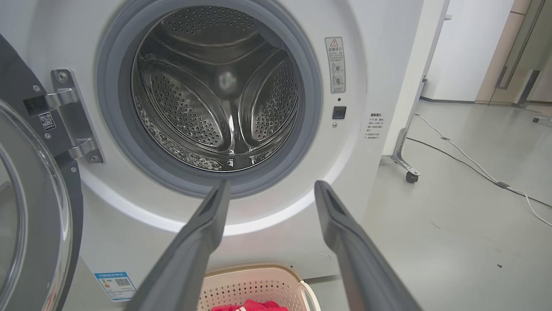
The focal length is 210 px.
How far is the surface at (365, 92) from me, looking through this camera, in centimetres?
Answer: 32.7 centimetres
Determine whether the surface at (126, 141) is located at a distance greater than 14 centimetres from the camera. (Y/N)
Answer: Y
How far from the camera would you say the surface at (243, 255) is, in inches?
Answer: 18.1 inches
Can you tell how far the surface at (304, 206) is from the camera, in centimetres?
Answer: 42.0 centimetres
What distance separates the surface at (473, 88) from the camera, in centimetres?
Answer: 263.7 centimetres
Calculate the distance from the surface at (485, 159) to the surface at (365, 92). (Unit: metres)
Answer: 1.627 metres
